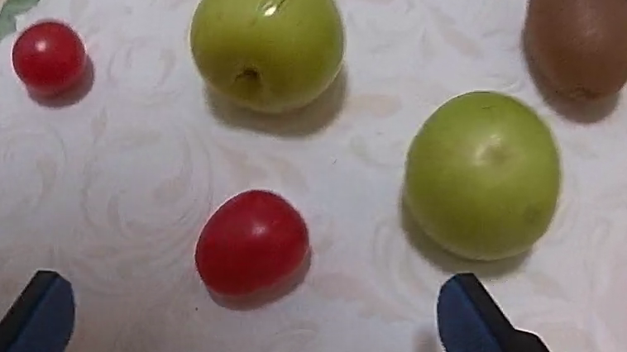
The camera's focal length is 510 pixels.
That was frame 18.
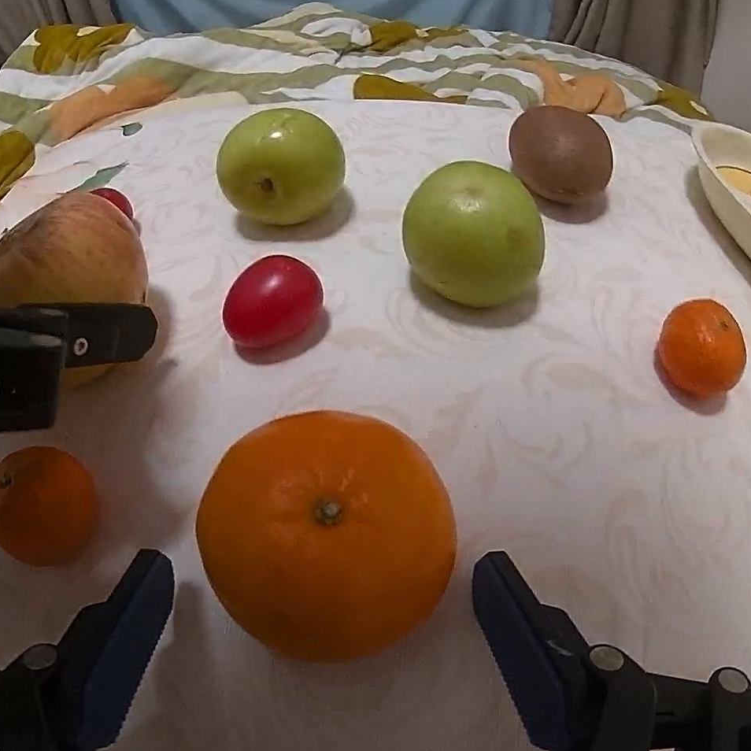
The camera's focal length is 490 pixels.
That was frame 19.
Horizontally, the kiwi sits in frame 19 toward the right.
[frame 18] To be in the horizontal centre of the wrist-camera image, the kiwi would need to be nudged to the left.
